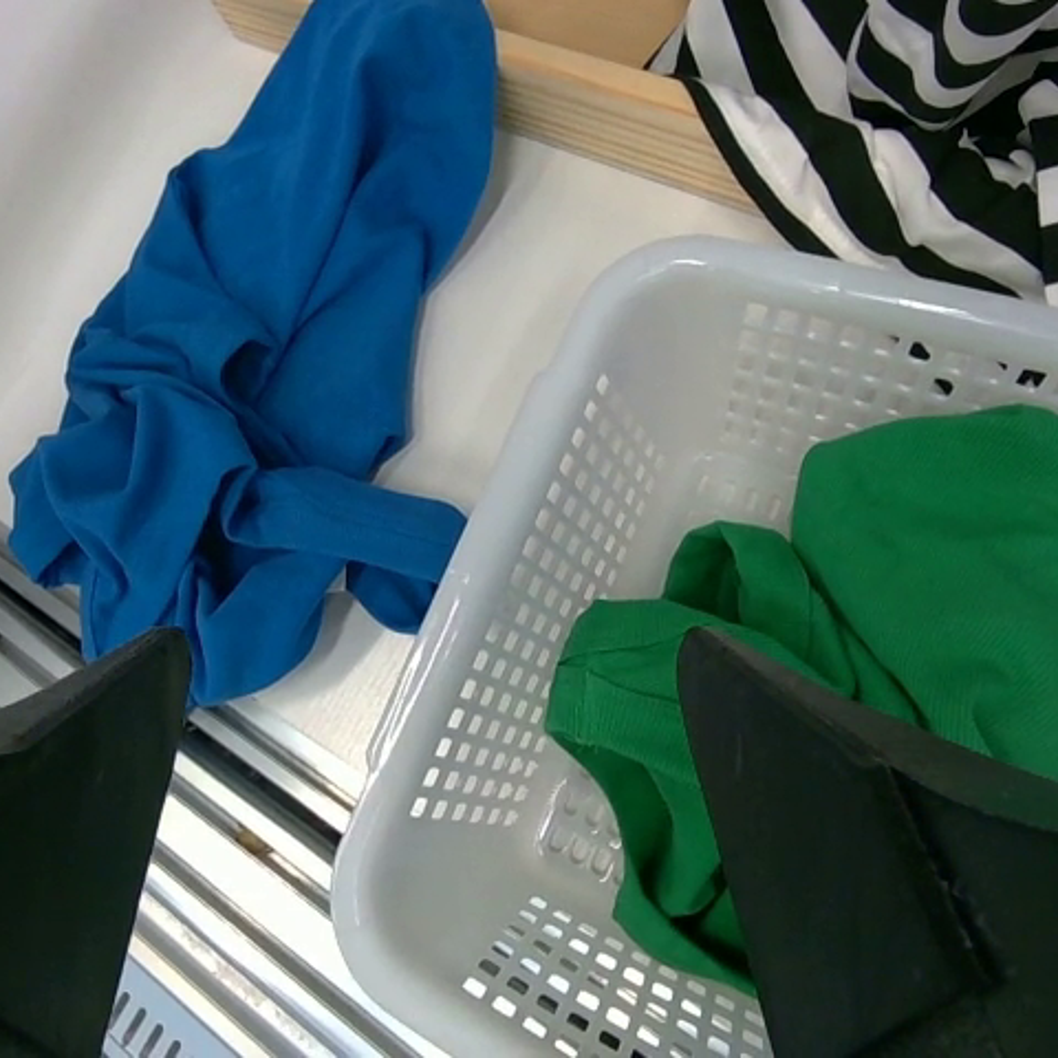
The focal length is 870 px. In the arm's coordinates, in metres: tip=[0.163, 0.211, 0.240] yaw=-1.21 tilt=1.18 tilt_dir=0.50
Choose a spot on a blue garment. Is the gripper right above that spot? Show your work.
Blue garment: at (199, 490)
Spot straight below the gripper: (585, 723)
Gap right in the image ≈ -0.161 m
Gap up in the image ≈ 0.103 m
Image right, in the arm's axes = (cos(yaw), sin(yaw)) = (cos(-1.21), sin(-1.21)) = (0.353, -0.936)
Image up, in the arm's axes = (-sin(yaw), cos(yaw)) = (0.936, 0.353)
Move = gap right · image right + gap up · image up = -0.161 · (0.353, -0.936) + 0.103 · (0.936, 0.353) = (0.040, 0.187) m
New position = tip + move = (0.163, 0.211) + (0.040, 0.187) = (0.203, 0.398) m
Distance to move = √(0.040² + 0.187²) = 0.191 m
Lined up (within 0.02 m)? 0.191 ≥ 0.02, so no
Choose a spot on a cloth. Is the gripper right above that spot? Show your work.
Cloth: at (953, 583)
Spot straight below the gripper: (585, 723)
Gap right in the image ≈ 0.115 m
Gap up in the image ≈ 0.037 m
Image right, in the arm's axes = (cos(yaw), sin(yaw)) = (cos(-1.21), sin(-1.21)) = (0.353, -0.936)
Image up, in the arm's axes = (-sin(yaw), cos(yaw)) = (0.936, 0.353)
Move = gap right · image right + gap up · image up = 0.115 · (0.353, -0.936) + 0.037 · (0.936, 0.353) = (0.075, -0.095) m
New position = tip + move = (0.163, 0.211) + (0.075, -0.095) = (0.238, 0.116) m
Distance to move = √(0.075² + (-0.095)²) = 0.121 m
Lined up (within 0.02 m)? 0.121 ≥ 0.02, so no
